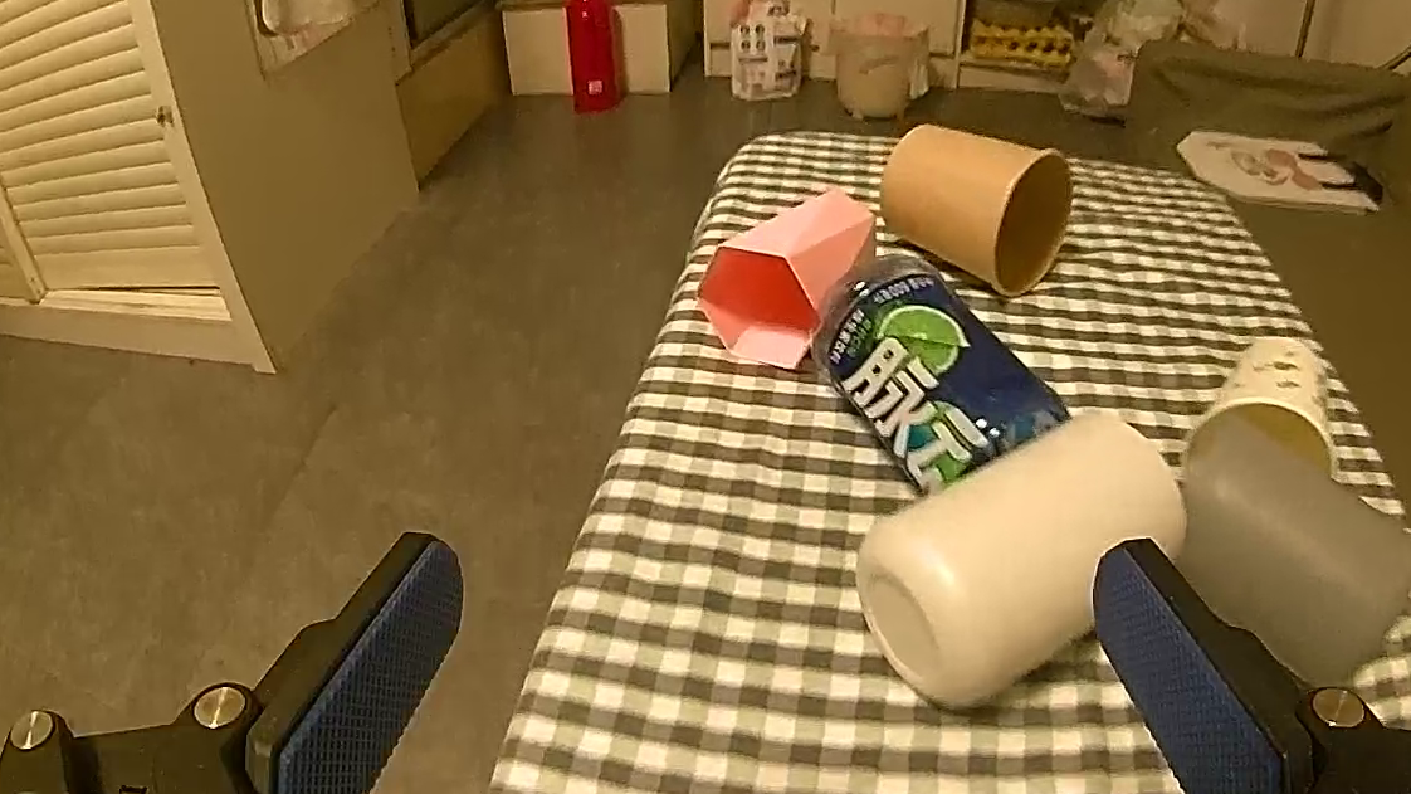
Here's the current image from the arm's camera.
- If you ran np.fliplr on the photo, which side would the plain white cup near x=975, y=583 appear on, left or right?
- left
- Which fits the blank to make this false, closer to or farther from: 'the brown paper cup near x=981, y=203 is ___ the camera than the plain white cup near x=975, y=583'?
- closer to
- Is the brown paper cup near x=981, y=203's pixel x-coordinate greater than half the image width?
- yes
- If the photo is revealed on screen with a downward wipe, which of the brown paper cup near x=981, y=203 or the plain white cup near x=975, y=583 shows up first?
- the brown paper cup
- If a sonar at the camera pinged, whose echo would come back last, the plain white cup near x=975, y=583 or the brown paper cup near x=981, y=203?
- the brown paper cup
